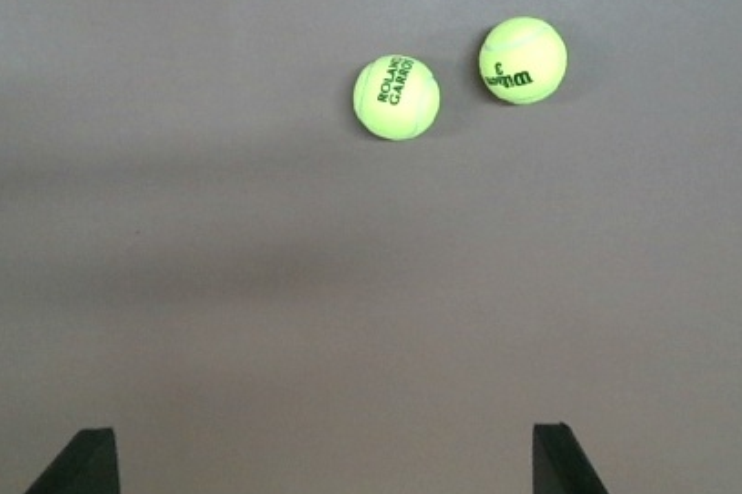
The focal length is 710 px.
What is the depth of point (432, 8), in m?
0.587
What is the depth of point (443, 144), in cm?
60.8
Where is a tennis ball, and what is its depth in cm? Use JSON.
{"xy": [524, 51], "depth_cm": 53.4}
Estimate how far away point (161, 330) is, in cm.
64.4
